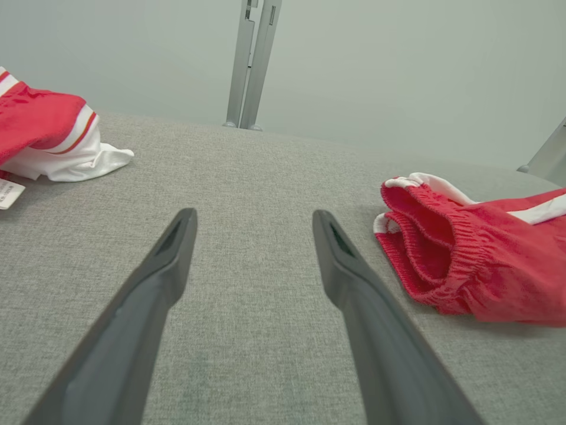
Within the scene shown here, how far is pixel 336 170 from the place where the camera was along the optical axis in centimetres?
34.8

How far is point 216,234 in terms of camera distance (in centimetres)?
21.7

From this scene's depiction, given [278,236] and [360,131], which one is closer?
[278,236]

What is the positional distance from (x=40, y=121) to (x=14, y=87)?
0.150ft

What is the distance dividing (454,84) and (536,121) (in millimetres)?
347

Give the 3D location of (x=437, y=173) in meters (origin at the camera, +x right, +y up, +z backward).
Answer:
(0.214, 0.055, -0.427)

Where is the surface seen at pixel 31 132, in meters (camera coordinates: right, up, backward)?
(-0.176, 0.056, -0.176)

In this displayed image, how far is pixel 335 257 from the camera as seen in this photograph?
8.7cm

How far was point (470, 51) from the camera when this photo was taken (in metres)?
0.73

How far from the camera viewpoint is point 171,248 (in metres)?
0.08

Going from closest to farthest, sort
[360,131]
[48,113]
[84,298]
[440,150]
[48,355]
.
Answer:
[48,355], [84,298], [48,113], [360,131], [440,150]

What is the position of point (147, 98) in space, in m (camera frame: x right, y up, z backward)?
(-0.318, 0.269, -0.634)

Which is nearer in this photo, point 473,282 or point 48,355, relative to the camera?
point 48,355

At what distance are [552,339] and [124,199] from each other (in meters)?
0.35

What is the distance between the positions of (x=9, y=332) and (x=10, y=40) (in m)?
0.69

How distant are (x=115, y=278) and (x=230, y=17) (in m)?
0.60

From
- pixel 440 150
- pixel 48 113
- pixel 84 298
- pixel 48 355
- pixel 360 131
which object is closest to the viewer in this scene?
pixel 48 355

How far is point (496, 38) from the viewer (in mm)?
723

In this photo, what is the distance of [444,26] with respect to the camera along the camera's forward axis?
0.68m

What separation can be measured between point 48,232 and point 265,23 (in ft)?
1.98

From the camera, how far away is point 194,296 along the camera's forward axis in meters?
0.18

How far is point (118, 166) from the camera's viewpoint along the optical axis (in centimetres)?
24.3

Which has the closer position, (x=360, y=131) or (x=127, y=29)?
(x=127, y=29)
